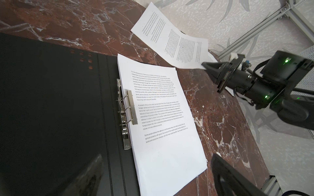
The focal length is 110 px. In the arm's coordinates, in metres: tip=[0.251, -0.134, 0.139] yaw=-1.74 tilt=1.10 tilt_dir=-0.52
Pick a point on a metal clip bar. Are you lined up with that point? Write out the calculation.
Metal clip bar: at (131, 107)
Where the gripper would land if lowered straight down: (112, 164)
Gap right in the image ≈ 0.014 m
Gap up in the image ≈ 0.093 m
Image right, in the arm's axes = (cos(yaw), sin(yaw)) = (cos(-1.74), sin(-1.74)) = (-0.168, -0.986)
Image up, in the arm's axes = (-sin(yaw), cos(yaw)) = (0.986, -0.168)
Move = gap right × image right + gap up × image up = 0.014 × (-0.168, -0.986) + 0.093 × (0.986, -0.168) = (0.089, -0.029) m
Goal = tip + move = (0.251, -0.134) + (0.089, -0.029) = (0.340, -0.163) m
Length of the move = √(0.089² + (-0.029)²) = 0.094 m
Lined up (within 0.02 m)? 0.094 ≥ 0.02, so no
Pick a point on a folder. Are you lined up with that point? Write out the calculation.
Folder: at (51, 102)
Where the gripper would land if lowered straight down: (112, 164)
Gap right in the image ≈ -0.109 m
Gap up in the image ≈ 0.078 m
Image right, in the arm's axes = (cos(yaw), sin(yaw)) = (cos(-1.74), sin(-1.74)) = (-0.168, -0.986)
Image up, in the arm's axes = (-sin(yaw), cos(yaw)) = (0.986, -0.168)
Move = gap right × image right + gap up × image up = -0.109 × (-0.168, -0.986) + 0.078 × (0.986, -0.168) = (0.095, 0.094) m
Goal = tip + move = (0.251, -0.134) + (0.095, 0.094) = (0.346, -0.040) m
Length of the move = √(0.095² + 0.094²) = 0.134 m
Lined up (within 0.02 m)? 0.134 ≥ 0.02, so no
